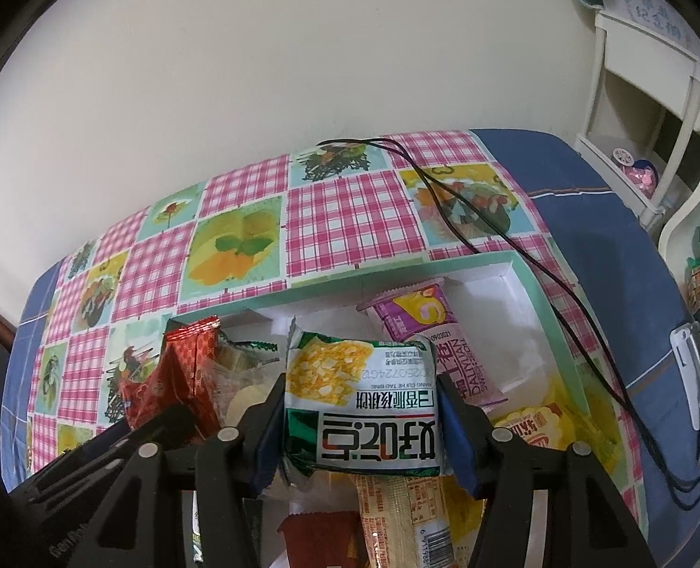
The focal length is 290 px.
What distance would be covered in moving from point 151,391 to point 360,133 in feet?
1.240

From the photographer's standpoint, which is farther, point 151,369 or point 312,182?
point 312,182

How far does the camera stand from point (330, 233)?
260 millimetres

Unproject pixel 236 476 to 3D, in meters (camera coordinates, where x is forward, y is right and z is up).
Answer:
(0.059, -0.031, -0.050)

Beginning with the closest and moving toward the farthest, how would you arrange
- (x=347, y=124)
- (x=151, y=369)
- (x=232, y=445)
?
(x=232, y=445)
(x=151, y=369)
(x=347, y=124)

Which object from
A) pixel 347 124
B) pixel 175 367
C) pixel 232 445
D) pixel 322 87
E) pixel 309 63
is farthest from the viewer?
pixel 347 124

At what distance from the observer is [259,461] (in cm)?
6.6

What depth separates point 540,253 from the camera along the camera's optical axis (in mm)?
218

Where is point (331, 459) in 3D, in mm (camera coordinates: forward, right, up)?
(82, -7, -58)

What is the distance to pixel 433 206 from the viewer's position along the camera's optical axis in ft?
0.854

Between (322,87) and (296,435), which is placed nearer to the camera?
(296,435)

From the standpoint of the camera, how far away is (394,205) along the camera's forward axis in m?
0.269

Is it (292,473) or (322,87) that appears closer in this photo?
(292,473)

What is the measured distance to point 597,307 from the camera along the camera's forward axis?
179 mm

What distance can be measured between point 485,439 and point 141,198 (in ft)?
1.700

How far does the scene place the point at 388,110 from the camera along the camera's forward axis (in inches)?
13.29

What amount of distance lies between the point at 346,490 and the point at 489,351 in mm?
132

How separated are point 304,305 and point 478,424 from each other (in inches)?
6.18

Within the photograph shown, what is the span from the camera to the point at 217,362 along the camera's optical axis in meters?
0.176

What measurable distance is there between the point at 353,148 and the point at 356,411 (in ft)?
1.082

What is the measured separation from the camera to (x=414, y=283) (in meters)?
0.206

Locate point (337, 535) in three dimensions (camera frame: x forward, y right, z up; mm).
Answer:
(109, -8, -133)

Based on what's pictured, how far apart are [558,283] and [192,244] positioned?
36.6 centimetres
